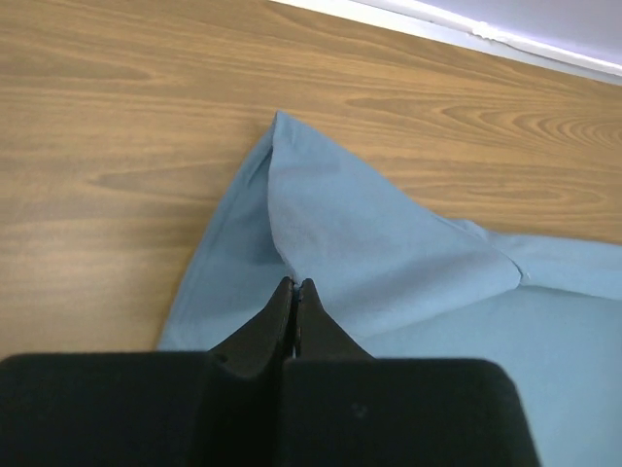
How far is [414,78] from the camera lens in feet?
1.103

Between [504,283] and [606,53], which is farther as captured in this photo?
[606,53]

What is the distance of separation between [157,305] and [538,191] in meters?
0.378

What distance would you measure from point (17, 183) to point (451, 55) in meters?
0.359

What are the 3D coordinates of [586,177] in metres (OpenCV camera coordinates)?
(0.307, -0.068, 0.423)

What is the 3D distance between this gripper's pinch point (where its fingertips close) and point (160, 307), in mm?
144

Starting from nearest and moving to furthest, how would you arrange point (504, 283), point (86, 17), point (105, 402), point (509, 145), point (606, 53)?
point (105, 402)
point (86, 17)
point (504, 283)
point (509, 145)
point (606, 53)

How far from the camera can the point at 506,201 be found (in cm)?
37.5

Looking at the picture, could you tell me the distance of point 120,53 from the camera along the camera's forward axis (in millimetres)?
248

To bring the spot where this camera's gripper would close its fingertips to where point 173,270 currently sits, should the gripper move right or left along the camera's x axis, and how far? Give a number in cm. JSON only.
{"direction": "left", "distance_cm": 8.8}

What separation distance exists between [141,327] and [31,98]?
156 mm

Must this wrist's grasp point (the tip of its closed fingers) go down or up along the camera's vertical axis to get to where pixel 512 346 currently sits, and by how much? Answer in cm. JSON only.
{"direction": "down", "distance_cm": 8.7}

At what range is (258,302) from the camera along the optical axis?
264 mm

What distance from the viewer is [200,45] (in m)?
0.267

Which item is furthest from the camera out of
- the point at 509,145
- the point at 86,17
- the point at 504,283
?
the point at 509,145

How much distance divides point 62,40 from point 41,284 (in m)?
0.152

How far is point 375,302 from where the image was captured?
0.901 ft

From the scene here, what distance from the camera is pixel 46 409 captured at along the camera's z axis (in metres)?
0.031

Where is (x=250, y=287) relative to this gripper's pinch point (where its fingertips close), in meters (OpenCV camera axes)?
(-0.037, 0.015, 0.115)

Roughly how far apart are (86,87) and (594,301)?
20.25 inches

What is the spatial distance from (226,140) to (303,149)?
0.056 metres

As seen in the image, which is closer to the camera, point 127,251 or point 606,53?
point 127,251

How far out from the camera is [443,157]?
34.6cm

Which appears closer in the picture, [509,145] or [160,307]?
[160,307]

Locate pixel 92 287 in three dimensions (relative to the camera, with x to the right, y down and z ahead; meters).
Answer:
(-0.139, 0.031, 0.238)

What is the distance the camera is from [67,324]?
23.3cm

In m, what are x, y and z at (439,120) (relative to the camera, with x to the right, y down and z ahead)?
(0.115, -0.108, 0.346)
